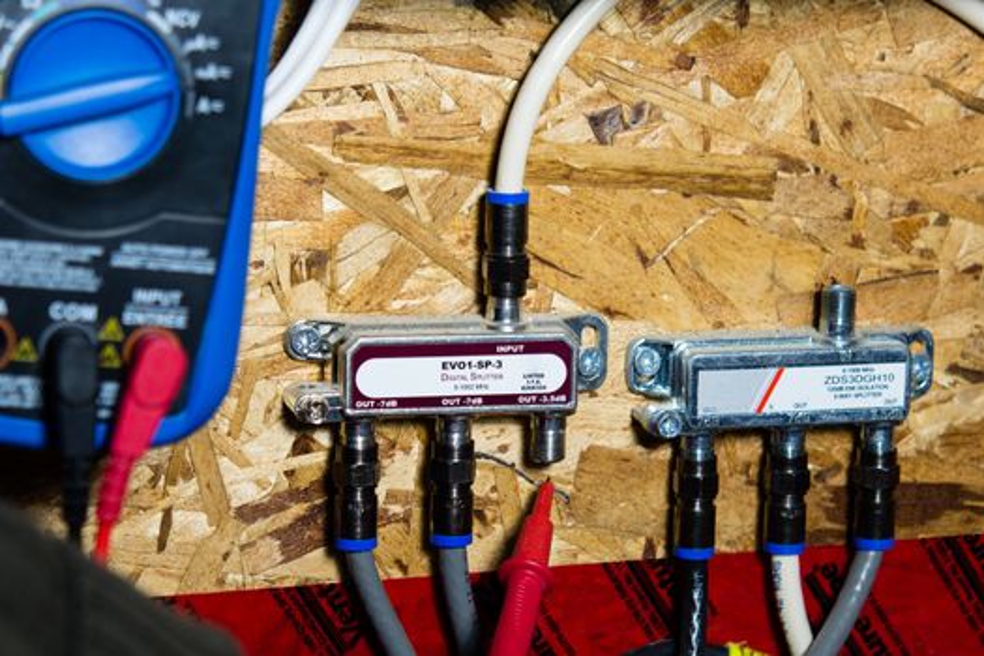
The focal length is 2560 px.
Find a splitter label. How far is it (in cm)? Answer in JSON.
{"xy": [462, 375], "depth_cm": 63.6}
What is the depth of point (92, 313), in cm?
55.5
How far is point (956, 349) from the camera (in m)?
0.70
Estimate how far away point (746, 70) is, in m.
0.67
